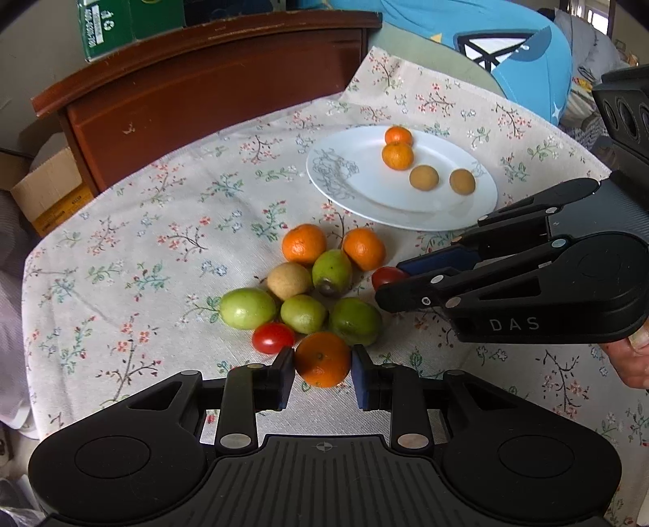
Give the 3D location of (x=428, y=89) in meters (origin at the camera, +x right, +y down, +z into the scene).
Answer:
(0.146, -0.273, 0.354)

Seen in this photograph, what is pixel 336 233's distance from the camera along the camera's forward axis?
0.829 ft

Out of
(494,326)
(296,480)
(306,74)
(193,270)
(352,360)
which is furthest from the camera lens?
(306,74)

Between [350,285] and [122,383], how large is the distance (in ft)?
0.576

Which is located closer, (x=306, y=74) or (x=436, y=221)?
(x=436, y=221)

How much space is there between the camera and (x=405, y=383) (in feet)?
0.301

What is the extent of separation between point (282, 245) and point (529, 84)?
357mm

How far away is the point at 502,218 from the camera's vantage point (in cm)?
16.3

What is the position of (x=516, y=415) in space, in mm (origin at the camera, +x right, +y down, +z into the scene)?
(49, 35, 60)

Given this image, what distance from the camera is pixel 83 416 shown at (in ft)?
0.475

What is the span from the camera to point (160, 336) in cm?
19.1

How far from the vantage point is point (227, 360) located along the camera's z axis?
18.1cm

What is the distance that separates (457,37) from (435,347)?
0.397 m

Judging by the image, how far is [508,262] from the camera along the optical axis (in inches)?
4.48

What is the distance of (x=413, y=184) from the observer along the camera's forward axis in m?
0.279

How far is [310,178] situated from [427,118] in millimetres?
234

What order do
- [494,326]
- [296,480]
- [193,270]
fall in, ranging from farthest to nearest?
[193,270]
[494,326]
[296,480]

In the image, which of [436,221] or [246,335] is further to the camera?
[436,221]

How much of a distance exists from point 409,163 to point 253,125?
0.726ft

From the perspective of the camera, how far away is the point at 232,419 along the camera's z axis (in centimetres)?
6.8

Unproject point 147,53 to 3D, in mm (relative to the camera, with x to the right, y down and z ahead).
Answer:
(-184, -234, 205)

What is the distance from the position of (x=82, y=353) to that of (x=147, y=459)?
200 mm

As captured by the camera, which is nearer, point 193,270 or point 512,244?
point 512,244
